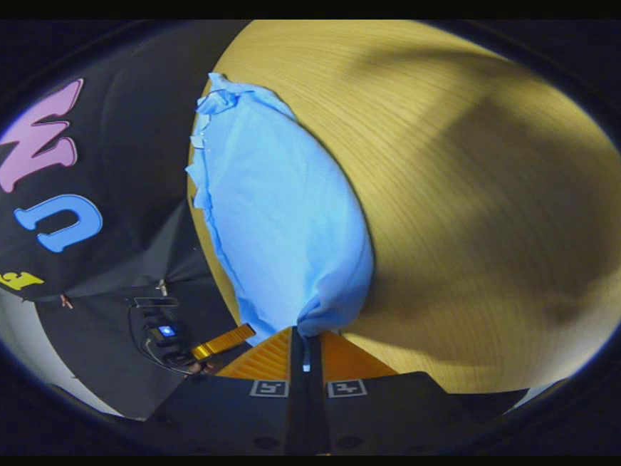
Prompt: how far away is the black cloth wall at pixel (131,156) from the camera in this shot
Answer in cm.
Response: It's roughly 50.2 centimetres from the lens.

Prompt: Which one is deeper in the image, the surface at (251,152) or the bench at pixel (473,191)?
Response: The surface at (251,152) is the farther one.

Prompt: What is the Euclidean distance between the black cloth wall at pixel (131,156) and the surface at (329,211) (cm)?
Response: Approximately 70.8 centimetres.

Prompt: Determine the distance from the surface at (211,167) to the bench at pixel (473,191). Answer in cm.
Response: roughly 41.0 centimetres

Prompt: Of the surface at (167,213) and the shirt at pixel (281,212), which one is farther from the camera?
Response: The surface at (167,213) is the farther one.

